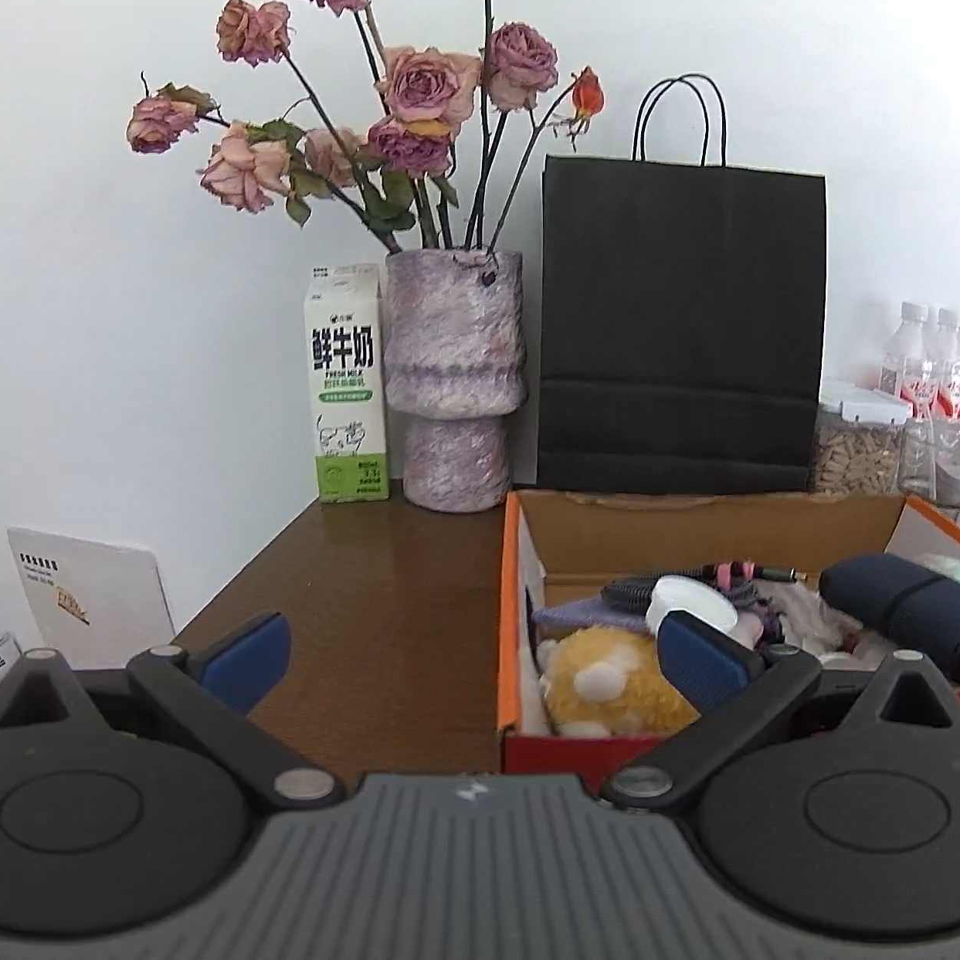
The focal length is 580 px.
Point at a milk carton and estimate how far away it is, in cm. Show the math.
Position in the image: (347, 385)
Edges: (340, 266), (352, 502)
Span in pixels = sqrt((352 - 340)**2 + (502 - 266)**2) = 236 px
Real span ~ 23.4 cm
Depth = focal length * real span / span in pixels = 580 * 23.4 / 236 = 57.5 cm
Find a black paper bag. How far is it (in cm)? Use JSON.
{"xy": [683, 327], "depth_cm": 45.7}
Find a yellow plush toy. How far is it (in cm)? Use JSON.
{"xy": [604, 686], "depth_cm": 23.3}
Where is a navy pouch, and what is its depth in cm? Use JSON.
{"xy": [928, 617], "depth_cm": 21.2}
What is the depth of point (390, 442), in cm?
58.7
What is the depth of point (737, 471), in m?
0.479
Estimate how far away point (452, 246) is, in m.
0.460
